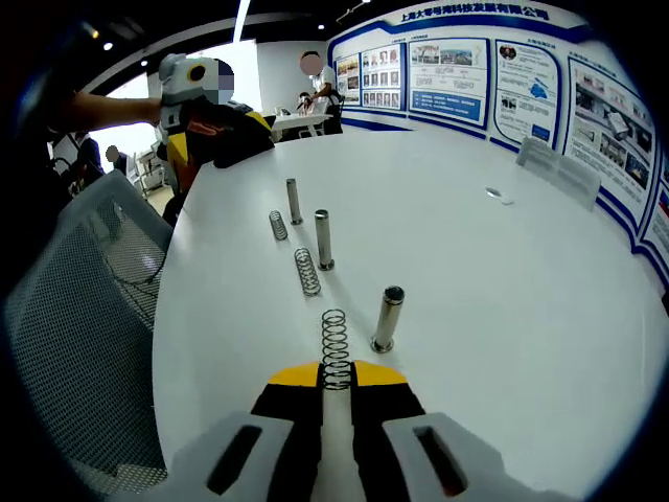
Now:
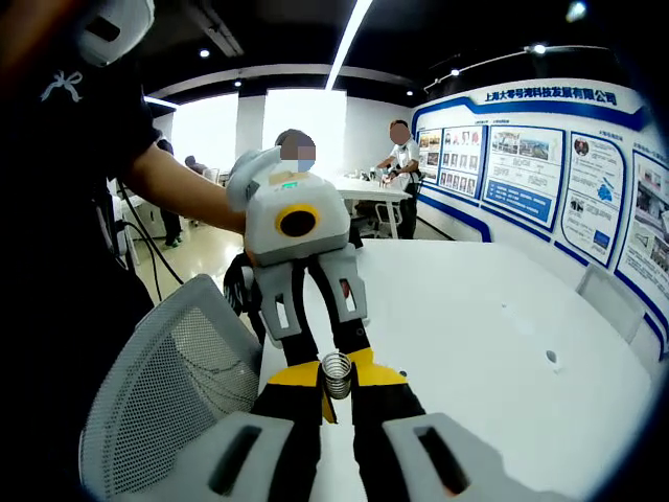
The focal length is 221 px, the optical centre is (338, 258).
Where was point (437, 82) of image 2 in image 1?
[349, 12]
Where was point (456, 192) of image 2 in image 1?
[381, 109]
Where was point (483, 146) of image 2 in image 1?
[402, 62]
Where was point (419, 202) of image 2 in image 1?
[344, 125]
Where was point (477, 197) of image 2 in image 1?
[403, 109]
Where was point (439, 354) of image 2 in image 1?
[350, 188]
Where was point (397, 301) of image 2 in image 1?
[305, 166]
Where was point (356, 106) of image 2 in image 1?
[268, 51]
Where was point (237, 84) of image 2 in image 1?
[144, 63]
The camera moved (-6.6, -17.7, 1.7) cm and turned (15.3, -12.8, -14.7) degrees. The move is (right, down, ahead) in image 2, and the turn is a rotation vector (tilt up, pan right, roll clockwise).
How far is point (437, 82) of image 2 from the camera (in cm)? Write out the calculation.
Same point in image 1: (349, 12)
Lens distortion: too large to triangulate
Depth by eye: about 268.3 cm
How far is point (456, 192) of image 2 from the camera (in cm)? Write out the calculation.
Same point in image 1: (381, 109)
Lens distortion: too large to triangulate
Depth by eye: about 295.9 cm
